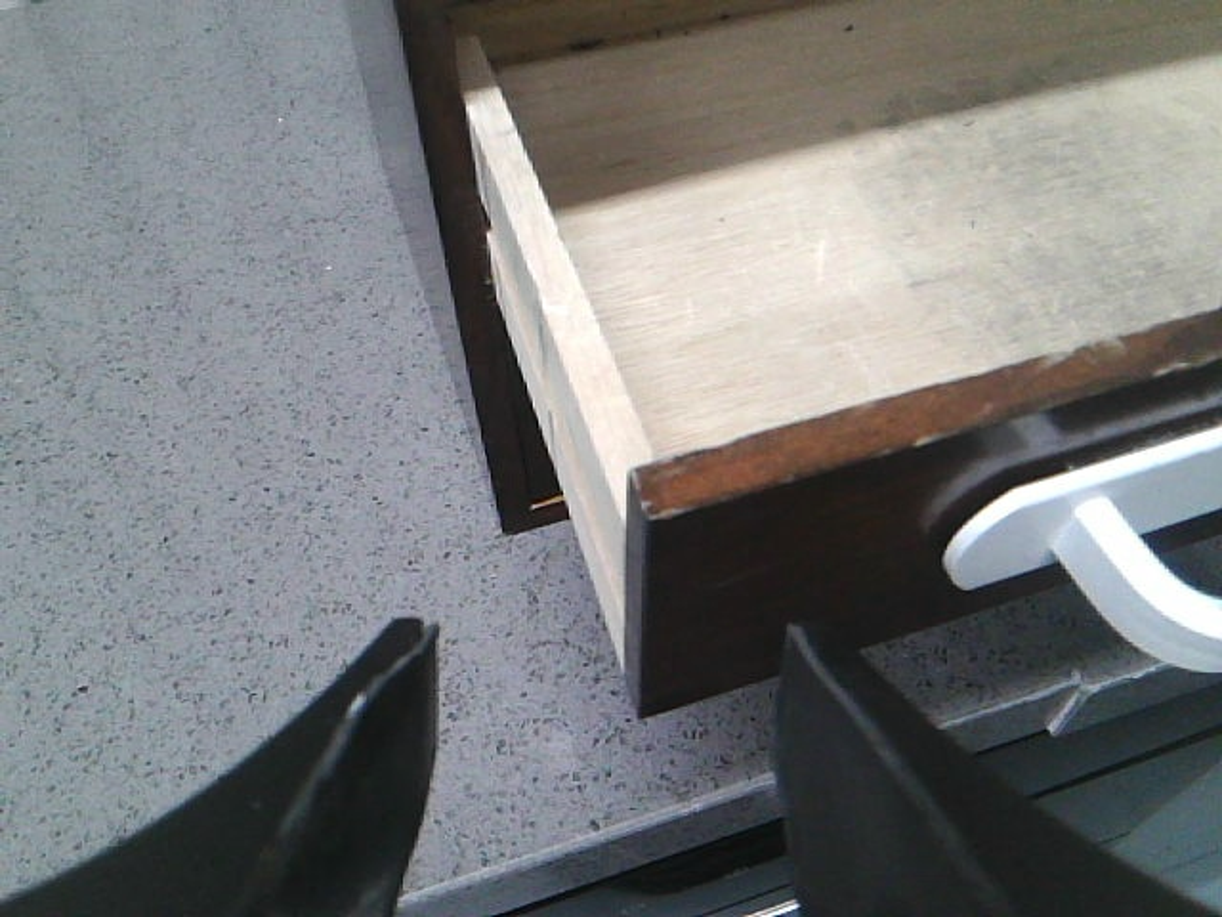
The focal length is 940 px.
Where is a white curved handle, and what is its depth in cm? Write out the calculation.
Pixel: (1169, 619)
Opposite edges: (1114, 627), (1166, 569)
Size in the image = sqrt((1166 - 1114)**2 + (627 - 569)**2) = 78 px
Physical size ~ 1.3 cm
Depth = focal length * physical size / size in the image = 940 * 1.3 / 78 = 15.7 cm
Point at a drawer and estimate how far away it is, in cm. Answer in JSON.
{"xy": [846, 268], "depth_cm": 27.4}
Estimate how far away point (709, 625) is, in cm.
16.6
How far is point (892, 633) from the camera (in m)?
0.19
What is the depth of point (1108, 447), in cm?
16.0
